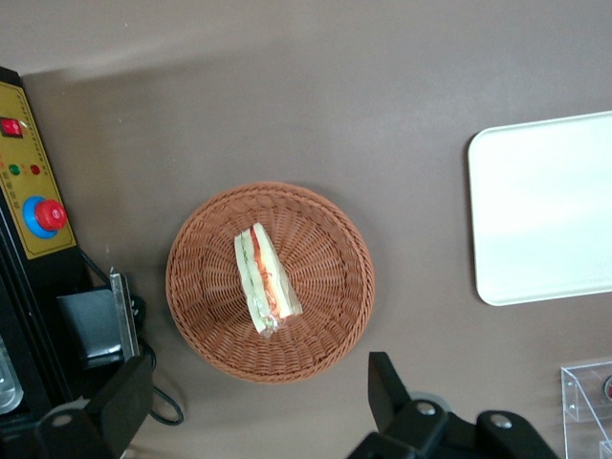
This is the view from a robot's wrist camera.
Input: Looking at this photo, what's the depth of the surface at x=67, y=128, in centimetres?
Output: 53.9 centimetres
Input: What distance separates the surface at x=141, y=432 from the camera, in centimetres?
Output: 63.2 centimetres
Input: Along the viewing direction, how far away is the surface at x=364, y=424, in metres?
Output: 0.621 metres
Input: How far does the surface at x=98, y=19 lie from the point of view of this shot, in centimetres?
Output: 51.3 centimetres
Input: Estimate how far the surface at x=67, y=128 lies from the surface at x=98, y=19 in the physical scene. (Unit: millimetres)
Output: 159 millimetres
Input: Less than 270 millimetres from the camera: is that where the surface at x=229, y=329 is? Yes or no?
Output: No
